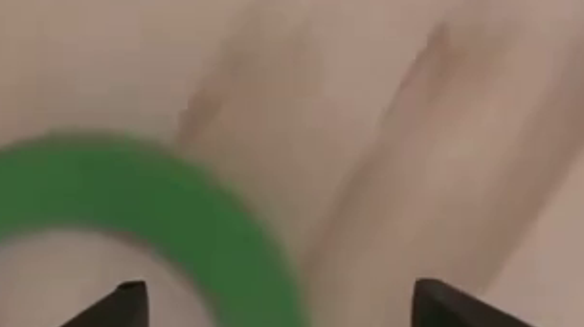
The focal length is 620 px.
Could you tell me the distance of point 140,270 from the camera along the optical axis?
162mm

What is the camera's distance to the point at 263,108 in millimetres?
159

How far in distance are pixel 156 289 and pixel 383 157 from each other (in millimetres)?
69

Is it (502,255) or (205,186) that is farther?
(502,255)

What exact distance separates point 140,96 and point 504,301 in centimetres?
11.0

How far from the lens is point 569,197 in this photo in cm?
16.8

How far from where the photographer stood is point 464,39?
16.1cm

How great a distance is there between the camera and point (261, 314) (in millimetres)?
142

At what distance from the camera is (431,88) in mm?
162

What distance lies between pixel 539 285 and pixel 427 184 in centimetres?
4.1

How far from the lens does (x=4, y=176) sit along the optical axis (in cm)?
13.5

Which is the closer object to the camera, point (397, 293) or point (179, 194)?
point (179, 194)

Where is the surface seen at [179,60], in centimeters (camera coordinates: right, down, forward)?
(-2.9, -2.6, 15.7)

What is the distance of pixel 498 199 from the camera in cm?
16.7

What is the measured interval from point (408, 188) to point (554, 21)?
0.176 feet

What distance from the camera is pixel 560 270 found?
0.170m

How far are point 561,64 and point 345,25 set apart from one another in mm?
55

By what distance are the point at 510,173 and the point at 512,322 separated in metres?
0.082

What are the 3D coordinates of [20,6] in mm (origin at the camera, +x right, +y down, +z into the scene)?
(-69, -39, 152)

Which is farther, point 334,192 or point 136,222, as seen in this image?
point 334,192

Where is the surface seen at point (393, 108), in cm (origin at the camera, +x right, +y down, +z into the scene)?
(2.5, -1.4, 16.2)
